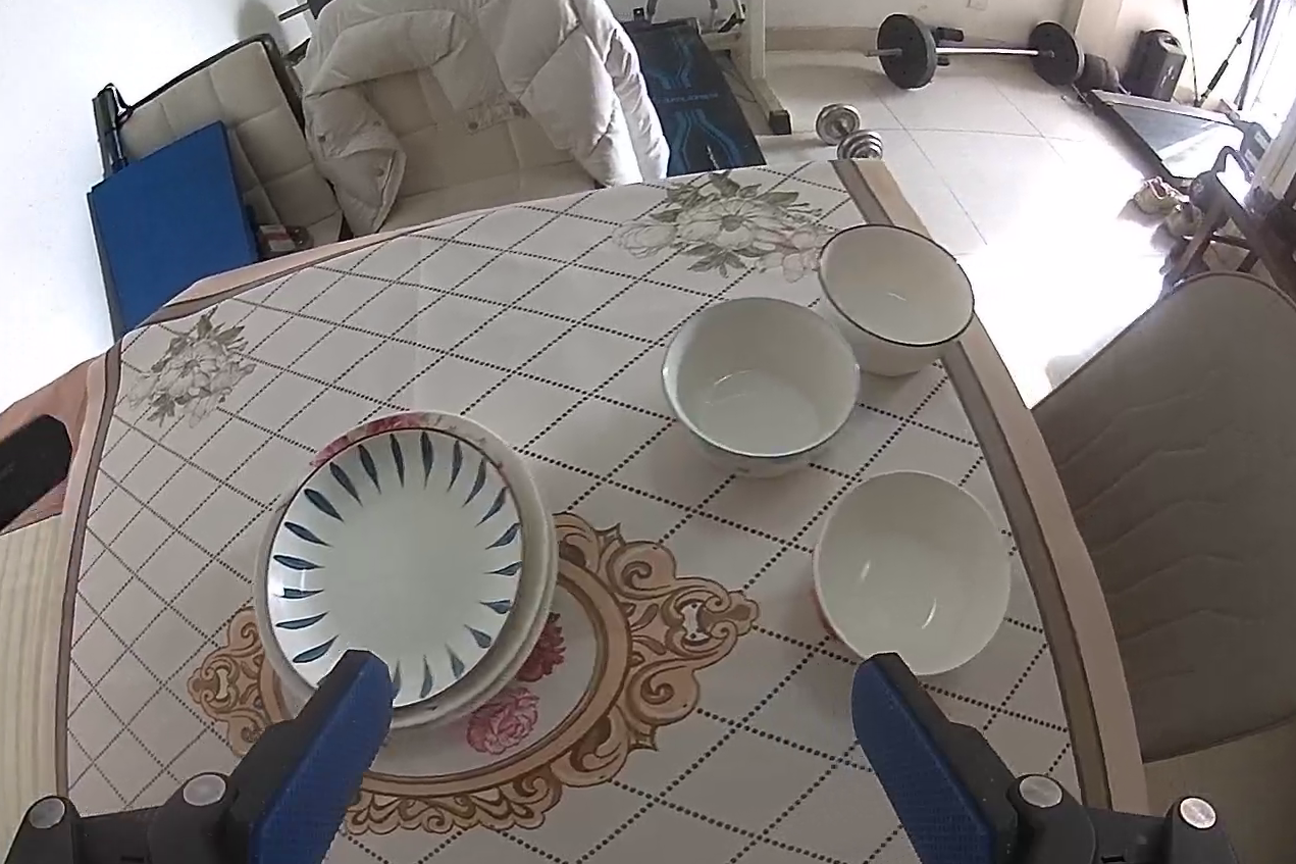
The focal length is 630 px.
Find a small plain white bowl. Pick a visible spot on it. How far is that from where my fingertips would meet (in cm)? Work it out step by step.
Where the fingertips would meet: pixel (624, 660), depth: about 12.9 cm
Small plain white bowl: pixel (763, 379), depth: about 41.5 cm
Ahead = object depth - fingertip depth = 41.5 - 12.9 = 28.6 cm
Right of the fingertips: about 9.7 cm
Down from the fingertips: about -10.9 cm
Total distance = sqrt(ahead^2 + right^2 + down^2) = sqrt(28.6^2 + 9.7^2 + (-10.9)^2) = 32.1 cm
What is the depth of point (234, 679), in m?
0.379
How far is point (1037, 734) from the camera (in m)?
0.299
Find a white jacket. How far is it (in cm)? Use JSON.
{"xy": [508, 24], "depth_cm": 76.8}
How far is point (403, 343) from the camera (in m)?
0.485
